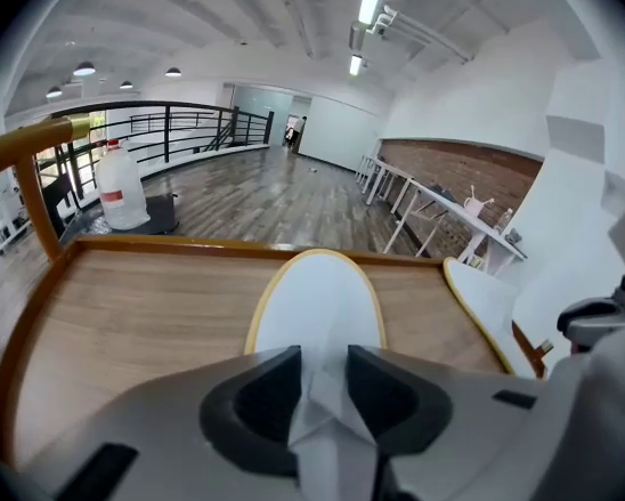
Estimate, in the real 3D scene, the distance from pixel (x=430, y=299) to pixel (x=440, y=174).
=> 2.5 m
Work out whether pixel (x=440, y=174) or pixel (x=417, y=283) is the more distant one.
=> Pixel (x=440, y=174)
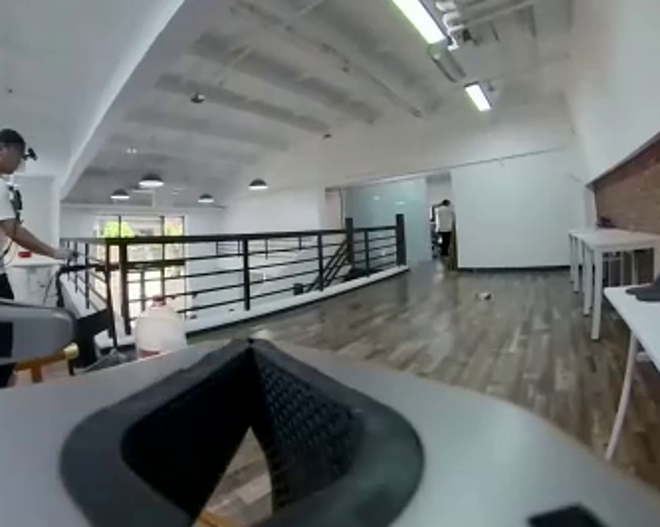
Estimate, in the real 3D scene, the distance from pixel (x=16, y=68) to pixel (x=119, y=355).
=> 4.5 m
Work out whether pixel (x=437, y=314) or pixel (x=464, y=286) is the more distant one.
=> Pixel (x=464, y=286)
